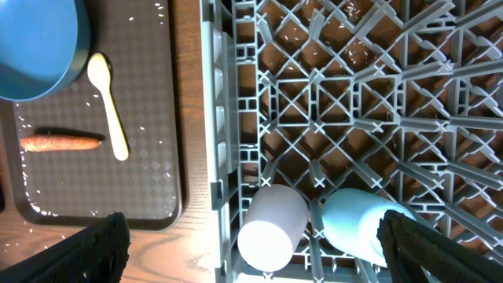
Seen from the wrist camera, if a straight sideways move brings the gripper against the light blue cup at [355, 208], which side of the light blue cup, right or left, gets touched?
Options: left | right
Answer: left
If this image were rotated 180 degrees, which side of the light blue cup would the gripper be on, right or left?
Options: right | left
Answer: right
